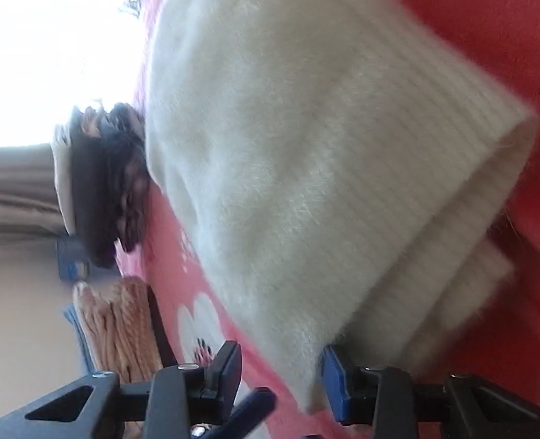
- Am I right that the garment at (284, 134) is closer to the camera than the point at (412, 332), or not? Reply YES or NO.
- NO
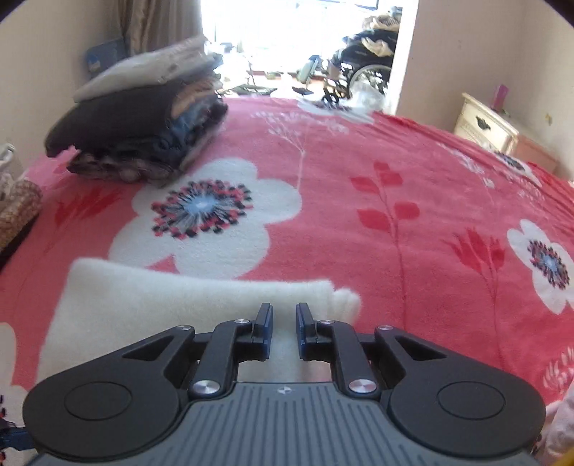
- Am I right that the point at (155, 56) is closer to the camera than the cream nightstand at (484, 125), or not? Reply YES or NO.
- YES
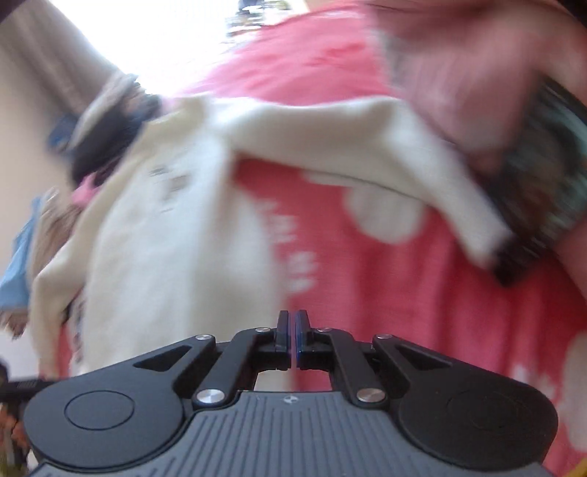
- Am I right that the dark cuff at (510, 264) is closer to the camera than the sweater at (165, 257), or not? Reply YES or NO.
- YES
